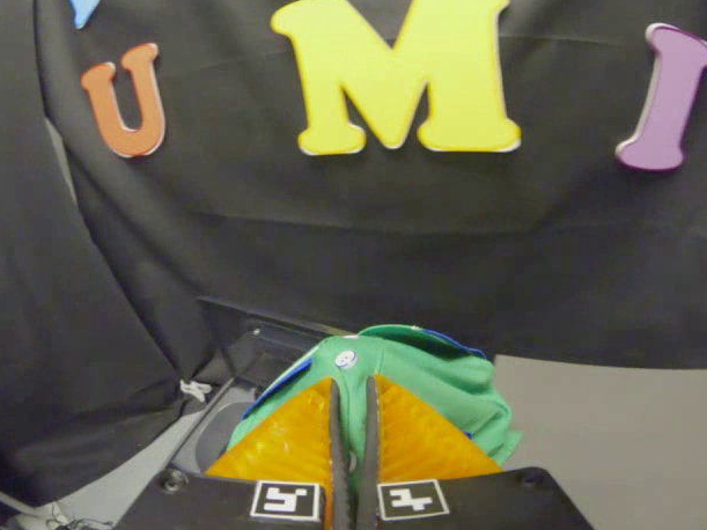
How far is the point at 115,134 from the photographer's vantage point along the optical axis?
0.804 meters

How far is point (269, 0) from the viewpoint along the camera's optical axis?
45.6 centimetres

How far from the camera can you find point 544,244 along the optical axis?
0.592 m

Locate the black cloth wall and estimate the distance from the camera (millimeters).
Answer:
[419,240], 677 millimeters

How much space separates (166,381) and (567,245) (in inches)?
55.98

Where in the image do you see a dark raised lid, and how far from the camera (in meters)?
(255,332), 0.495 meters

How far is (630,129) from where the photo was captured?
0.408 metres

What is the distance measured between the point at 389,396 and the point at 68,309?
121.6 cm

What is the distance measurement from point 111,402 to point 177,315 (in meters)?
0.537

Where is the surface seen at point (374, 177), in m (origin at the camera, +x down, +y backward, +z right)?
(-0.173, -0.630, 0.036)

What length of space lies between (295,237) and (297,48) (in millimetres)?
440

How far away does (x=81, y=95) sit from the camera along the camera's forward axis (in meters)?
0.761

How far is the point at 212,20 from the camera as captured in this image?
1.684 feet

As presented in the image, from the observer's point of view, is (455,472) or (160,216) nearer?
(455,472)

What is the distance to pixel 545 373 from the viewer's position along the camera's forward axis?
64.0cm

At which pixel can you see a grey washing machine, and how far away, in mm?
[222,424], 565 mm

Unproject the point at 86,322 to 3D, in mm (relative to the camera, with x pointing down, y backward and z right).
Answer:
(239, -977, -874)

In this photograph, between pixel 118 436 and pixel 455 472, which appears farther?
pixel 118 436

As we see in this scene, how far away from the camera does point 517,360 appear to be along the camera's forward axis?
0.689 m
